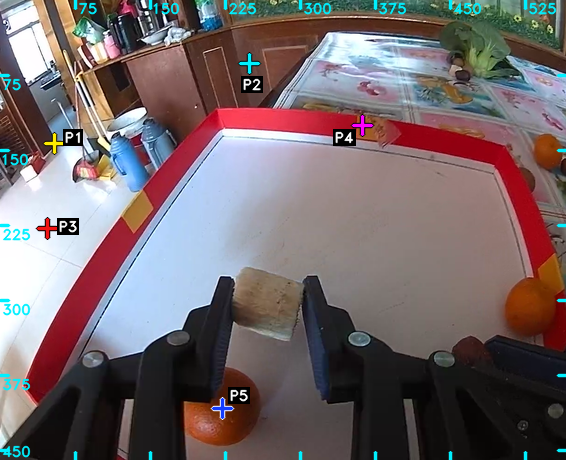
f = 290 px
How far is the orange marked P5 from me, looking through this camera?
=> 8.0 centimeters
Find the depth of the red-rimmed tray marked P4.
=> 20.2 centimeters
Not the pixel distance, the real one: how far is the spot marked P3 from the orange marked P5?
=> 200.8 centimeters
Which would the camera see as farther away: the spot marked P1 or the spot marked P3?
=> The spot marked P1
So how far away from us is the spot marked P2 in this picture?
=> 119.5 centimeters
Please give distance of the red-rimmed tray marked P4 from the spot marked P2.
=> 124.4 centimeters
